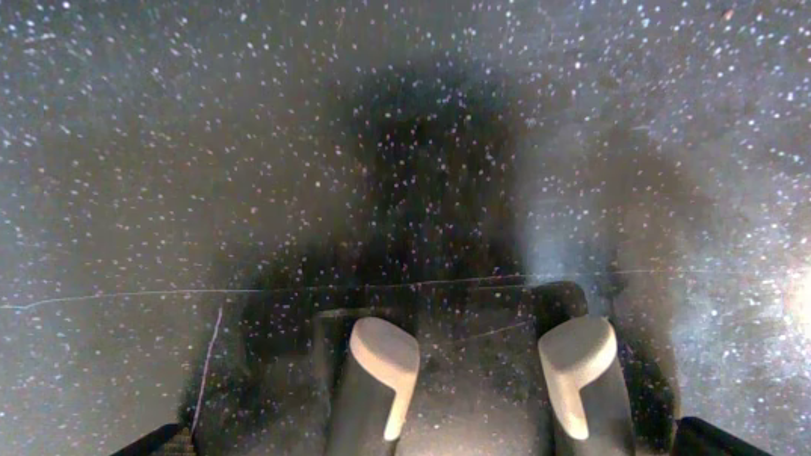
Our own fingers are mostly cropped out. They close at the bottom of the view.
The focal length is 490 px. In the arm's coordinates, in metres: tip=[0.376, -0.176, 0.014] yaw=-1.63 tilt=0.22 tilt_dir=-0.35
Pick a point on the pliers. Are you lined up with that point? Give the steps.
Pliers: pixel (381, 396)
Spot straight below the gripper: (422, 453)
Gap right in the image ≈ -0.007 m
Gap up in the image ≈ 0.022 m
Image right, in the arm's axes = (cos(yaw), sin(yaw)) = (cos(-1.63), sin(-1.63)) = (-0.059, -0.998)
Image up, in the arm's axes = (-sin(yaw), cos(yaw)) = (0.998, -0.059)
Move = gap right × image right + gap up × image up = -0.007 × (-0.059, -0.998) + 0.022 × (0.998, -0.059) = (0.022, 0.006) m
Target = tip + move = (0.376, -0.176) + (0.022, 0.006) = (0.398, -0.170) m
Length of the move = √(0.022² + 0.006²) = 0.023 m
Lined up (within 0.02 m)? 0.023 ≥ 0.02, so no
